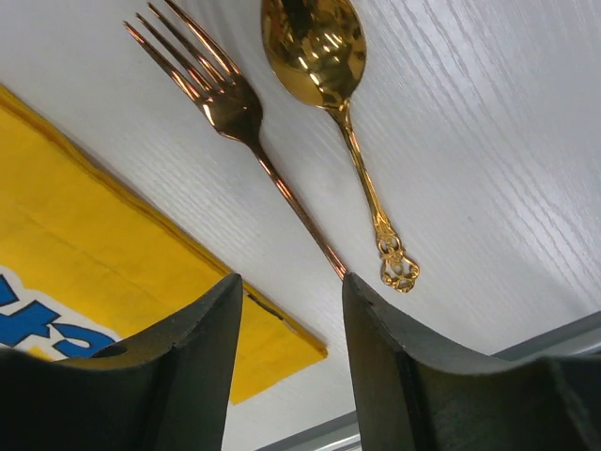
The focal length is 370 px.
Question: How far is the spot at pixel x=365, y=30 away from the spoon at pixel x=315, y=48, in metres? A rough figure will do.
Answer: 0.02m

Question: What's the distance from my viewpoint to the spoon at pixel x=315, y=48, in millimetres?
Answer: 128mm

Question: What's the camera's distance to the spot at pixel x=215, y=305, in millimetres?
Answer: 104mm

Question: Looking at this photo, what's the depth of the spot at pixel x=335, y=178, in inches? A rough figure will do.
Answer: 7in

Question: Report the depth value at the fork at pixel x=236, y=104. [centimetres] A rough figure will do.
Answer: 15cm

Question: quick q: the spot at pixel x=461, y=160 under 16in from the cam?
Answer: yes

